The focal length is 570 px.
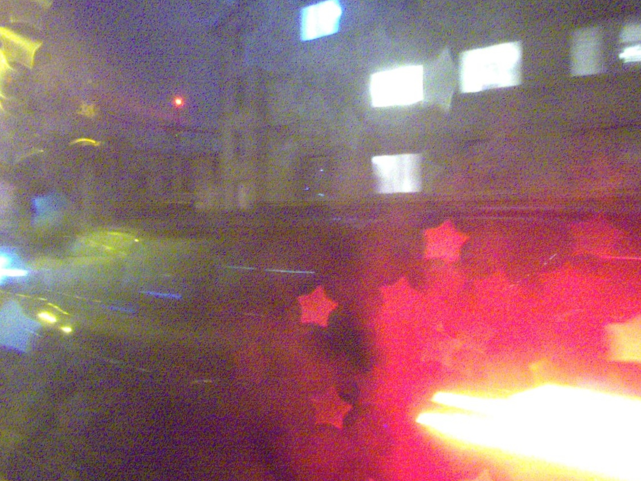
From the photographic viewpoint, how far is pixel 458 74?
722 inches

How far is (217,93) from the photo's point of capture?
35.0 m

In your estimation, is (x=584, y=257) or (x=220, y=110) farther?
(x=220, y=110)

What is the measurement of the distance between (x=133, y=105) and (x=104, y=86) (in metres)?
1.09

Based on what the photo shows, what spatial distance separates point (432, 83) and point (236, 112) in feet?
54.4

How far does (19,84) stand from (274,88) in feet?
39.9

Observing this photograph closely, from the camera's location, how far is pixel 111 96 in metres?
16.0

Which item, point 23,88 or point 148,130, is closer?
point 148,130

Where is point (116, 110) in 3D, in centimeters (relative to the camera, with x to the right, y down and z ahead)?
(-624, -384, 1652)

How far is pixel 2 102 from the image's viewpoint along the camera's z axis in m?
22.3

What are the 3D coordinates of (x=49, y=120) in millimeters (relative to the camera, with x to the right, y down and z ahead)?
(-8070, -3442, 15920)

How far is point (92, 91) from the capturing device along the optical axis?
15367 millimetres

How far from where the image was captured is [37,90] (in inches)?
973

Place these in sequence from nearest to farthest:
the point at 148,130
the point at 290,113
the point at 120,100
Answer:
the point at 148,130 < the point at 120,100 < the point at 290,113

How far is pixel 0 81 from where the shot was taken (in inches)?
1002

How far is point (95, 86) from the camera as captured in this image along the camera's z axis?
54.2 ft

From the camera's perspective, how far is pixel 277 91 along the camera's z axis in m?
22.4

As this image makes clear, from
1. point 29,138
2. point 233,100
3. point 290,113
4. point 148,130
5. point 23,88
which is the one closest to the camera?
point 148,130

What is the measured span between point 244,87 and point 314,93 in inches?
421

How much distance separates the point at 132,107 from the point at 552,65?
40.6ft

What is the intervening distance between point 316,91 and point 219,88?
14.7m

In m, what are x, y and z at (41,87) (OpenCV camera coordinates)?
(-12.90, -6.84, 24.63)
